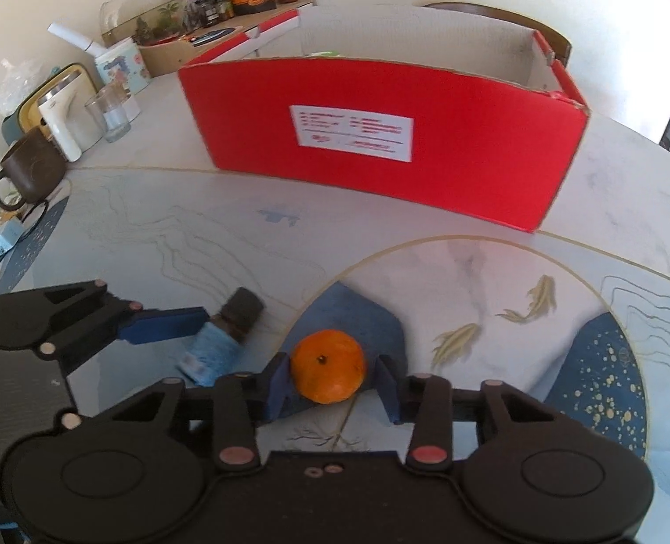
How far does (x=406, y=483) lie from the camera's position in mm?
48

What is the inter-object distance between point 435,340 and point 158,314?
0.153m

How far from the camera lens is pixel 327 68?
16.3cm

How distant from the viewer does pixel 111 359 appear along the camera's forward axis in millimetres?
189

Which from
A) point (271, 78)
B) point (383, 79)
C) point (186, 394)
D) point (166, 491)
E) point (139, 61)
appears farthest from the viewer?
point (139, 61)

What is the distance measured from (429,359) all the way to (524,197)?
123mm

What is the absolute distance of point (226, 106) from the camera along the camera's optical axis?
0.214 meters

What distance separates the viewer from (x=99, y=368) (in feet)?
0.609

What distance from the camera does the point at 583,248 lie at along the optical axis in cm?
19.8

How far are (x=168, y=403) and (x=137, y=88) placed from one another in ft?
2.367

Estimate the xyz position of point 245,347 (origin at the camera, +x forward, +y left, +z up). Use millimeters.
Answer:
(186, 53, -45)

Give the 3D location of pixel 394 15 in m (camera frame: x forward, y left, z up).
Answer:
(0.276, -0.065, 0.285)

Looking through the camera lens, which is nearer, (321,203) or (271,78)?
(271,78)

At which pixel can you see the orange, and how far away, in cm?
[328, 366], 13.0 cm

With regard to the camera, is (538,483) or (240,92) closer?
(538,483)

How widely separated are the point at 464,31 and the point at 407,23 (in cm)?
6.2

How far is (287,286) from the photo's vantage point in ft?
0.681

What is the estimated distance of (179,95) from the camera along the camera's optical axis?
0.446 m
